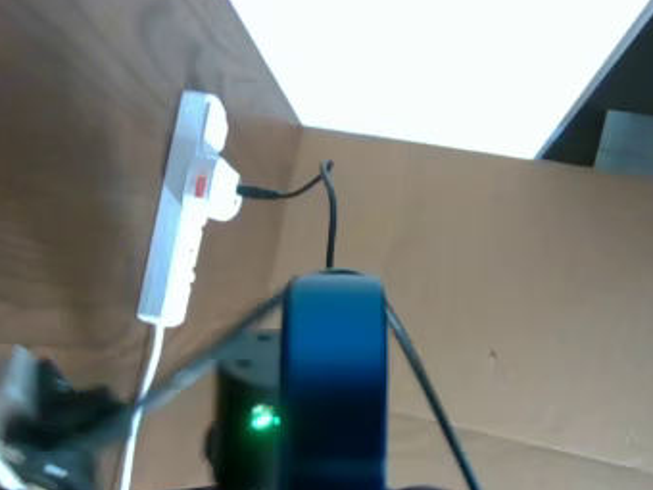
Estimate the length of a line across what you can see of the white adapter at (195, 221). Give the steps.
True span: about 20.3 cm
Edges: (175, 325), (219, 102)
Apparent span = sqrt((219 - 175)^2 + (325 - 102)^2) = 227 px
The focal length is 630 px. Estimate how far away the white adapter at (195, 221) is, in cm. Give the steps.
Depth = focal length * true span / apparent span = 630 * 20.3 / 227 = 56.3 cm
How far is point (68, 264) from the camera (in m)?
0.425
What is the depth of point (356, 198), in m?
0.954
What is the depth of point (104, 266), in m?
0.473
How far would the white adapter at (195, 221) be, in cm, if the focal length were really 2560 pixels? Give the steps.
Depth = focal length * true span / apparent span = 2560 * 20.3 / 227 = 228.9 cm
